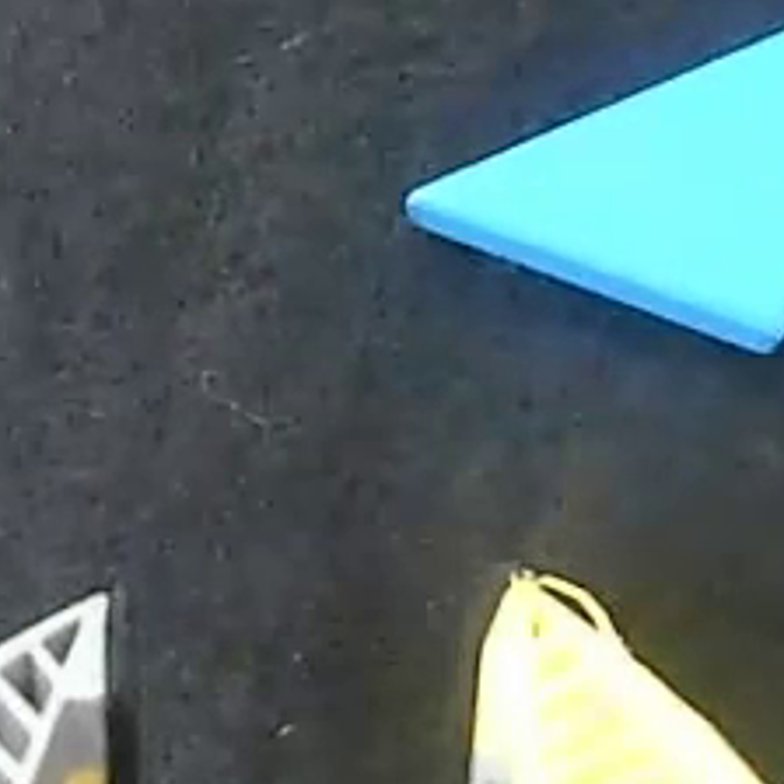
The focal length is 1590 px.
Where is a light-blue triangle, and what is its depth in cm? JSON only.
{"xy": [687, 180], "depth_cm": 13.6}
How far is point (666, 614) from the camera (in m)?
0.136
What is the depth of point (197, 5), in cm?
15.5
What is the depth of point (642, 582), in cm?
13.7
